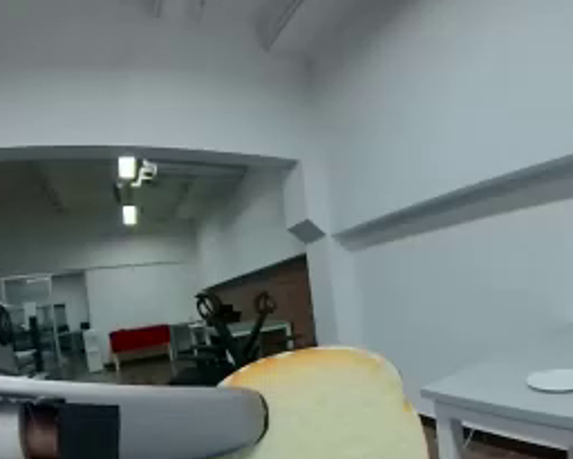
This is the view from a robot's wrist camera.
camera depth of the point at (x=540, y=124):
1.15 m
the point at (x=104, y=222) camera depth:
6.32 m
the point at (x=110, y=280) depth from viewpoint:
6.15 m
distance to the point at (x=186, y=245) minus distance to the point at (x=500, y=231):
5.38 m
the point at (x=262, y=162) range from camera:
2.72 m
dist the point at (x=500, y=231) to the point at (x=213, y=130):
1.97 m
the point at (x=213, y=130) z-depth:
2.46 m
